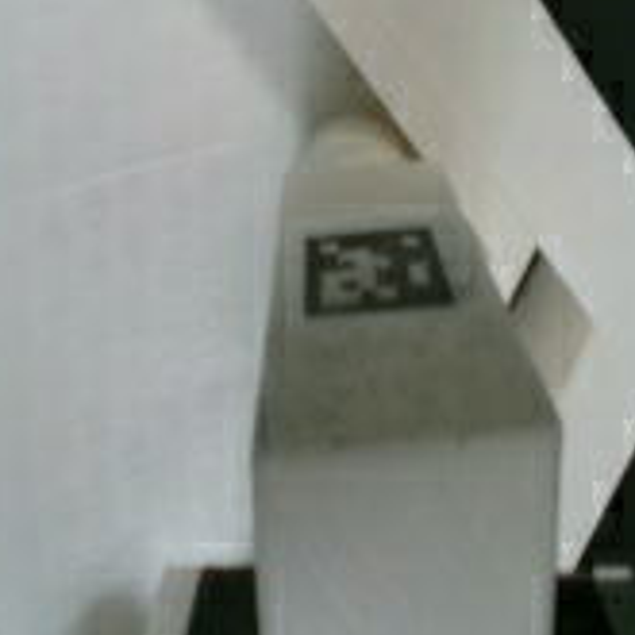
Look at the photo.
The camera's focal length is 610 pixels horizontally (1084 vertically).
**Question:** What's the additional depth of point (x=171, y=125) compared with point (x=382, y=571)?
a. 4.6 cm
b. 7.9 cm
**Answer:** b. 7.9 cm

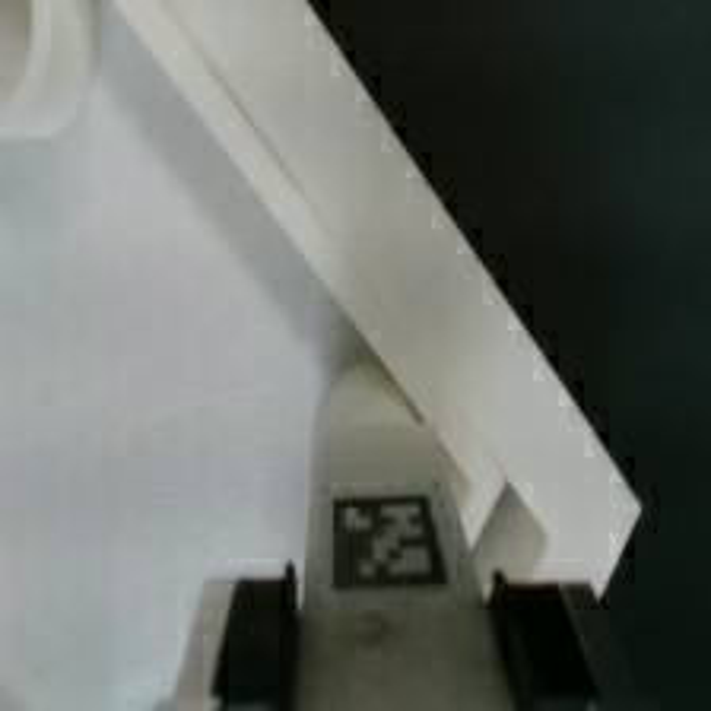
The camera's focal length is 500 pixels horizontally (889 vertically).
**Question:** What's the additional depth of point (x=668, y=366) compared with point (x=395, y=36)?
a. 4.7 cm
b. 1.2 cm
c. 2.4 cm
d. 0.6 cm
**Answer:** c. 2.4 cm

